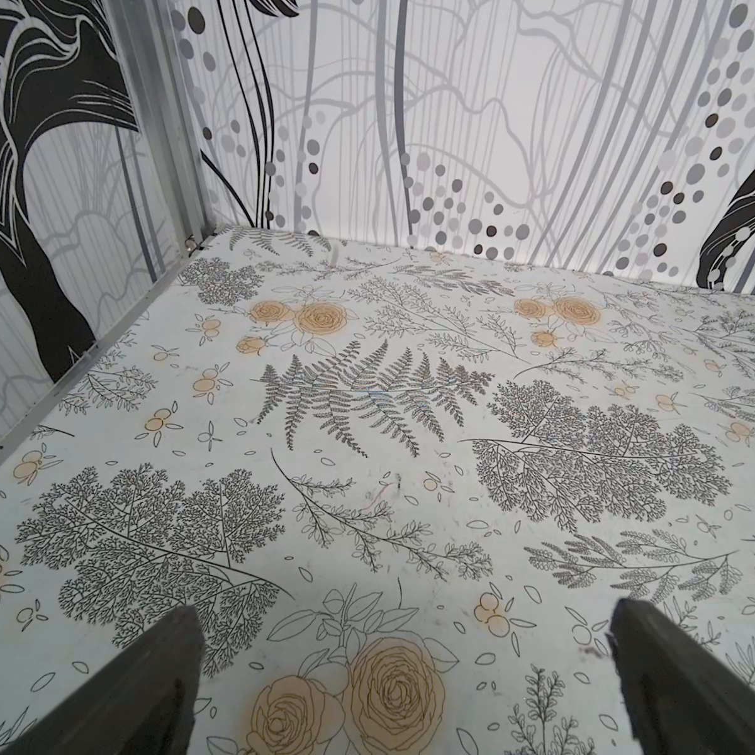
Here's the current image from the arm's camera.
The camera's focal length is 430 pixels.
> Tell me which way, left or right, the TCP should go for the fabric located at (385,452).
Left
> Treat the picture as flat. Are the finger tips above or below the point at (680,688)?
Above
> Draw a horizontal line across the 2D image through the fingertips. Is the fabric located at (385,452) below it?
No
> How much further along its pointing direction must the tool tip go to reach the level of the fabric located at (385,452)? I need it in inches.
5.8in
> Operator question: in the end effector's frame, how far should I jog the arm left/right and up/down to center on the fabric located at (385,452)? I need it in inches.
0.4in left and 2.5in down
